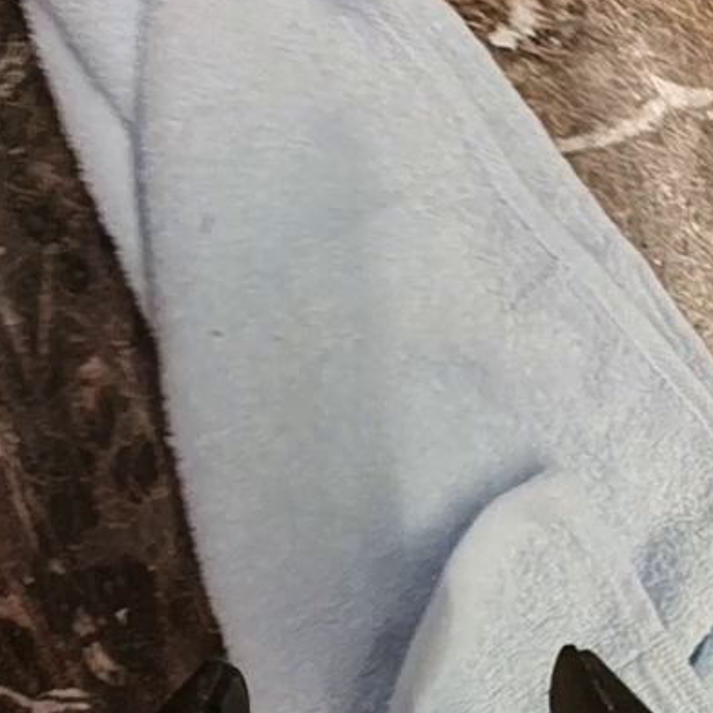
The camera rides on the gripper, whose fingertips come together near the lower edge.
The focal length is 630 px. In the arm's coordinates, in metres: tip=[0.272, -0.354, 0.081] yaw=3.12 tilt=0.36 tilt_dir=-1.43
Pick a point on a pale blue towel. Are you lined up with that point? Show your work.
Pale blue towel: at (467, 454)
Going straight down, the gripper lands at: (411, 571)
Offset right in the picture ~ 0.012 m
Offset up in the picture ~ 0.028 m
Picture right, in the arm's axes = (cos(yaw), sin(yaw)) = (cos(3.12), sin(3.12)) = (-1.000, 0.022)
Picture up, in the arm's axes = (-sin(yaw), cos(yaw)) = (-0.022, -1.000)
Move = offset right * picture right + offset up * picture up = 0.012 * (-1.000, 0.022) + 0.028 * (-0.022, -1.000) = (-0.013, -0.028) m
Target = tip + move = (0.272, -0.354) + (-0.013, -0.028) = (0.259, -0.382) m
Length of the move = sqrt((-0.013)**2 + (-0.028)**2) = 0.031 m
Lined up (within 0.02 m)? 0.031 >= 0.02, so no
